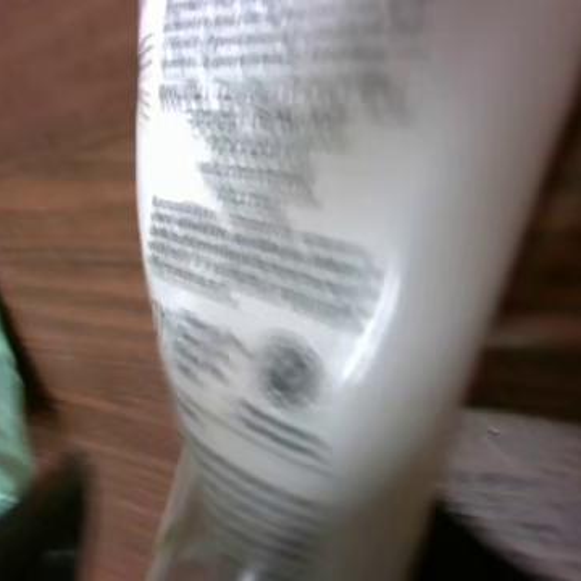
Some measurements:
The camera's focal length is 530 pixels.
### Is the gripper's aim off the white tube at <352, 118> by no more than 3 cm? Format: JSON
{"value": false}

